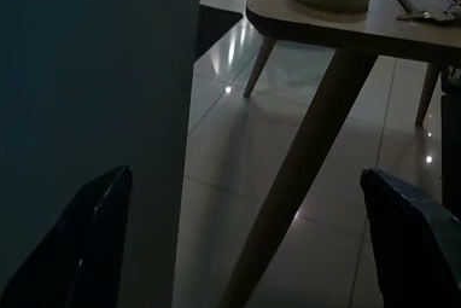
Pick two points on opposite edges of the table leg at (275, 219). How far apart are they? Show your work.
Actual size: about 4.1 cm
Opposite edges: (260, 211), (288, 226)
Size in pixels = sqrt((288 - 260)^2 + (226 - 211)^2) = 32 px
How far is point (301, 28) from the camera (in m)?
0.471
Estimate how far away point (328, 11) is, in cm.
49.3
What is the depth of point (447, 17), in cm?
49.6
